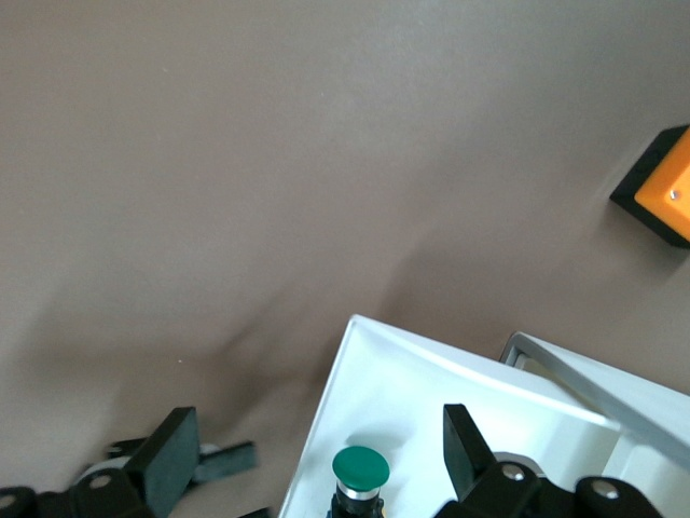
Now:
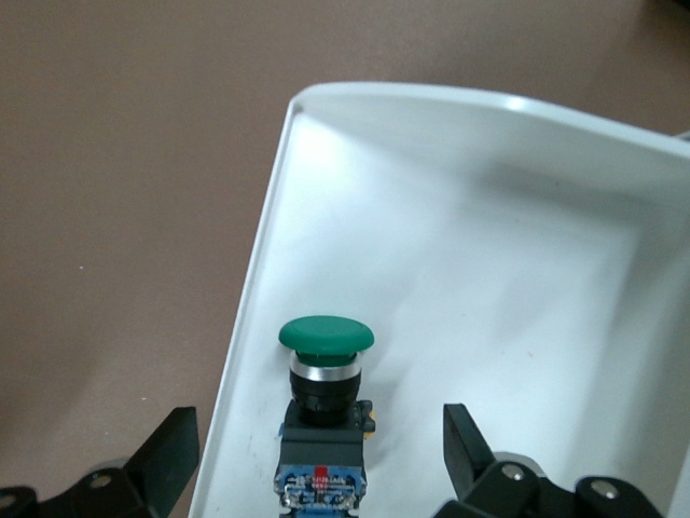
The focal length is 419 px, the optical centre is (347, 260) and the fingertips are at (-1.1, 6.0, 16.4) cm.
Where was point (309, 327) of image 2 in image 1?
[351, 462]
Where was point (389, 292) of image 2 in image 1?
[400, 436]
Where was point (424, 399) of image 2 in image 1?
[416, 499]
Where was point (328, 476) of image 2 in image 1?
out of view
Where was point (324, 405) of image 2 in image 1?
[357, 511]
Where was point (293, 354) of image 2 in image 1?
[339, 480]
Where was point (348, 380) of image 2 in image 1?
[372, 499]
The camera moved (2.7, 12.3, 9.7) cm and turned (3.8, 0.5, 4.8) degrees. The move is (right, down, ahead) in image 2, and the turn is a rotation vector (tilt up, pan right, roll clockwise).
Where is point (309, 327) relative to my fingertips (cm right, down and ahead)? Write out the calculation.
Same point in image 1: (351, 462)
Lens distortion: small
Corrected for the turn = (351, 462) rotated by (-3.8, -0.5, -4.8) degrees = (366, 496)
Parallax in y = 496 - 327 = 169 px
Pixels from centre = 496 - 260 = 236 px
Depth = (focal length * move down - pixels from centre * move ahead) / parallax = (419 * 12.3 - 236 * 9.7) / 169 = (5153.7 - 2289.2) / 169 = 2864.5 / 169 = 16.9 cm
Right of the camera = (x - centre x) * depth / focal length = (309 - 347) * 16.9 / 419 = -1.5 cm
Down from the camera = (y - centre y) * depth / focal length = (327 - 260) * 16.9 / 419 = 2.7 cm
From the fingertips = (right, down, depth) - fingertips = (-1.5, 2.7, 16.9) - (-1.1, 6.0, 16.4) = (-0.4, -3.3, 0.5) cm
Would closing now pinch that exact spot? no
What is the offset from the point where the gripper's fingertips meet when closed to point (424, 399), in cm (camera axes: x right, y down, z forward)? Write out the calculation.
Same point in image 1: (416, 499)
Lens distortion: small
Corrected for the turn = (416, 499) rotated by (-3.8, -0.5, -4.8) degrees = (437, 530)
Parallax in y = 530 - 399 = 131 px
Pixels from centre = 530 - 260 = 270 px
Depth = (focal length * move down - pixels from centre * move ahead) / parallax = (419 * 12.3 - 270 * 9.7) / 131 = (5153.7 - 2619) / 131 = 2534.7 / 131 = 19.3 cm
Right of the camera = (x - centre x) * depth / focal length = (424 - 347) * 19.3 / 419 = 3.5 cm
Down from the camera = (y - centre y) * depth / focal length = (399 - 260) * 19.3 / 419 = 6.4 cm
From the fingertips = (right, down, depth) - fingertips = (3.5, 6.4, 19.3) - (-1.1, 6.0, 16.4) = (4.6, 0.4, 2.9) cm
Would closing now pinch that exact spot? no
